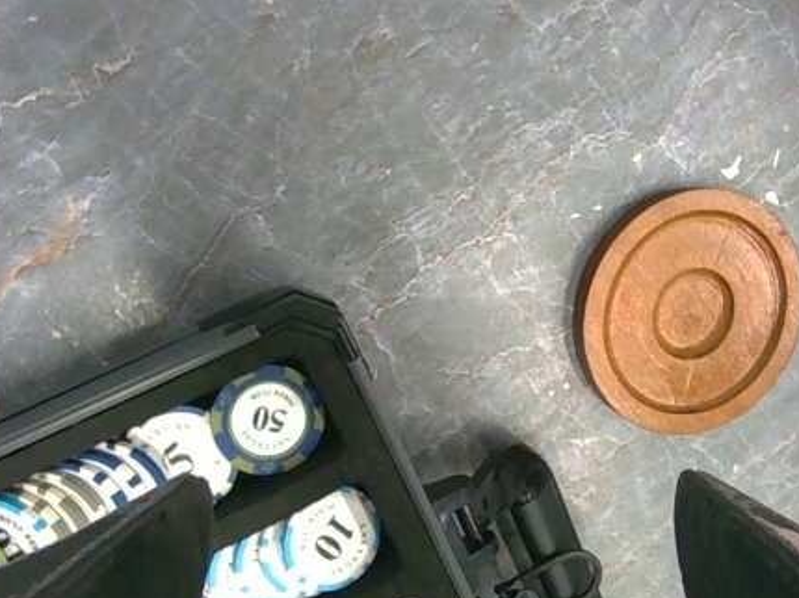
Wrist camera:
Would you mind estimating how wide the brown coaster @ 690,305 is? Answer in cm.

10.8 centimetres

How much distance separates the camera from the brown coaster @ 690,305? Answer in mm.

354 millimetres

